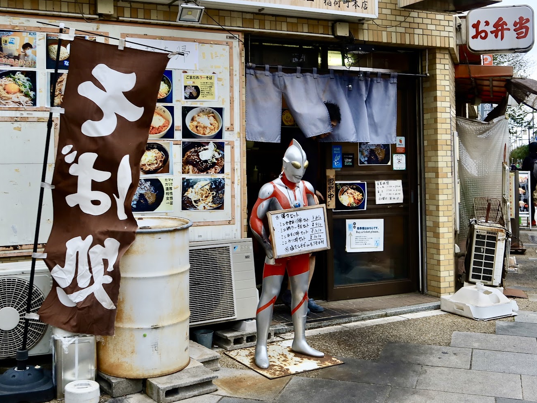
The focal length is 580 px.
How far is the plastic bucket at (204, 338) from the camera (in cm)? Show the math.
Endpoints: (192, 338), (213, 338)
Real size ≈ 22.1 cm
Apparent size = 213 − 192 = 21 px
Distance from the camera = focal length × real size ÷ apparent size = 580 × 22.1 ÷ 21 = 610.4 cm
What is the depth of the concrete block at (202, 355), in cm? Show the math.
Endpoints: (188, 348), (219, 364)
Real size ≈ 34.0 cm
Apparent size = √((219 − 188)² + (364 − 348)²) = 35 px
Distance from the camera = focal length × real size ÷ apparent size = 580 × 34.0 ÷ 35 = 563.4 cm
